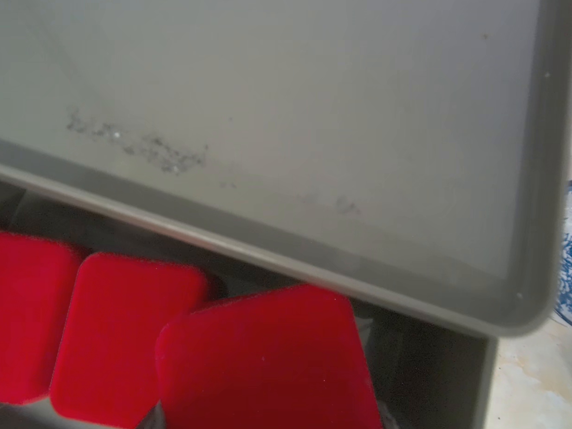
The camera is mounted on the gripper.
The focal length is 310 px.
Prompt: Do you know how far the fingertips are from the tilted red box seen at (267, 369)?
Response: roughly 1.0 inches

